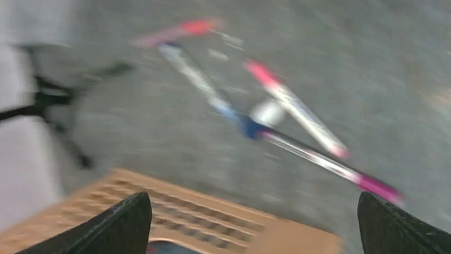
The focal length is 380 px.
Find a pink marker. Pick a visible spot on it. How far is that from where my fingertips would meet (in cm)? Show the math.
Where the fingertips would meet: pixel (253, 199), depth ≈ 14.9 cm
Pink marker: pixel (259, 70), depth ≈ 36.6 cm
Ahead = object depth - fingertip depth = 36.6 - 14.9 = 21.7 cm
Right of the fingertips ≈ 0.3 cm
Down from the fingertips ≈ -9.6 cm
Total distance = √(ahead² + right² + down²) = √(21.7² + 0.3² + (-9.6)²) = 23.7 cm
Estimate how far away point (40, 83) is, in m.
0.504
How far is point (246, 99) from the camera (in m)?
0.395
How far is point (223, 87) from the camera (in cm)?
40.3
